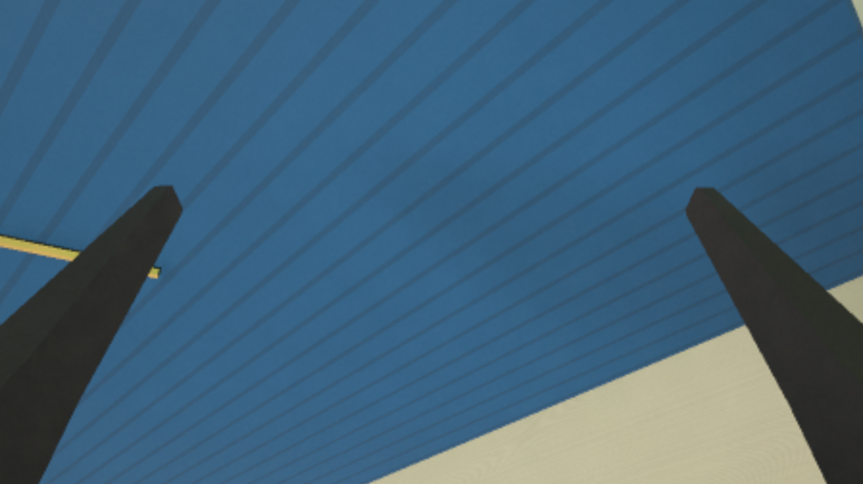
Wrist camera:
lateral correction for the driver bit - 13.0 centimetres to the left
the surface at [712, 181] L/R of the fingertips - right
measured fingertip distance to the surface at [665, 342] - 15.9 centimetres
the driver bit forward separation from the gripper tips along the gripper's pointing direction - 3.1 centimetres
